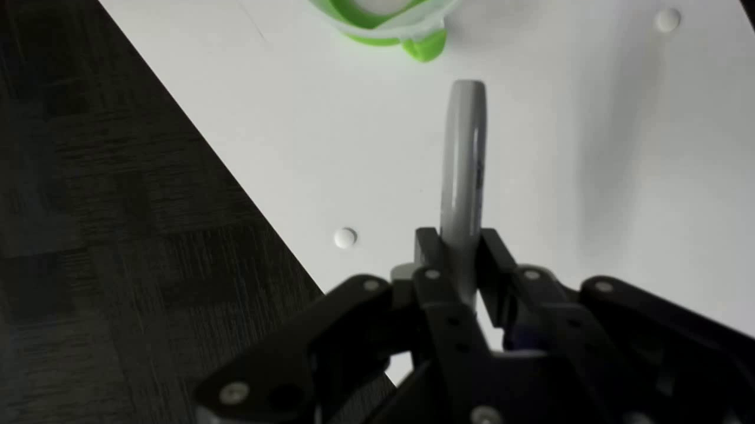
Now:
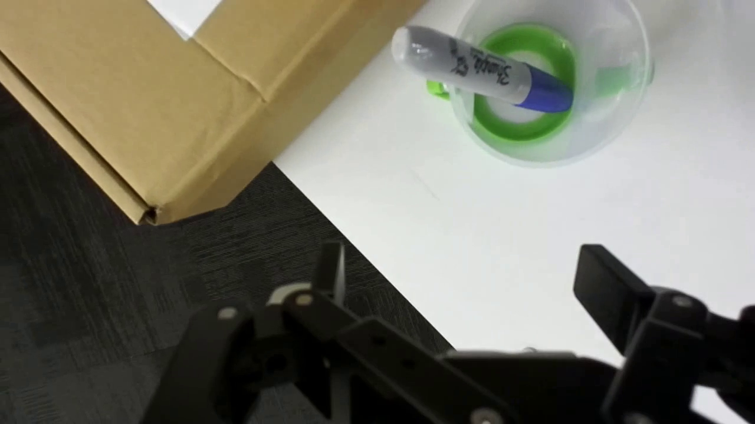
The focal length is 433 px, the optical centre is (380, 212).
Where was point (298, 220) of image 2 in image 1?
[186, 134]
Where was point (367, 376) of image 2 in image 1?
on the gripper
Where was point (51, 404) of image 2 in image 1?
out of view
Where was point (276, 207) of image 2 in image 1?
[164, 116]
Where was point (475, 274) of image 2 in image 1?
[298, 137]
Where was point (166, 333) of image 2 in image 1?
[16, 240]
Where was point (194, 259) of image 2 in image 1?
[58, 160]
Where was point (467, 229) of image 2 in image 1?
[295, 82]
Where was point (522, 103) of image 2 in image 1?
out of view
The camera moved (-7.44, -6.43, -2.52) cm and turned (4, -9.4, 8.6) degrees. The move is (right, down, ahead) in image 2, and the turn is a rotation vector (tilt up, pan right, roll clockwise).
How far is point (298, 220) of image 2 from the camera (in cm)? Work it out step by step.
Same point in image 1: (186, 134)
Lens distortion: small
Corrected for the turn = (186, 134) rotated by (-4, 9.4, -8.6) degrees = (261, 191)
Parallax in x = 261 - 298 = -37 px
Pixels from centre = 261 - 380 = -119 px
Depth = (focal length × move right - pixels from centre × move ahead) / parallax = (433 × (-7.44) - (-119) × (-2.52)) / (-37) = (-3221.52 - 299.88) / (-37) = -3521.4 / (-37) = 95.2 cm
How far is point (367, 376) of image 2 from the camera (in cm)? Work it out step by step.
Same point in image 1: it moves with the camera, so can't triangulate
Depth by eye ≈ 8.4 cm
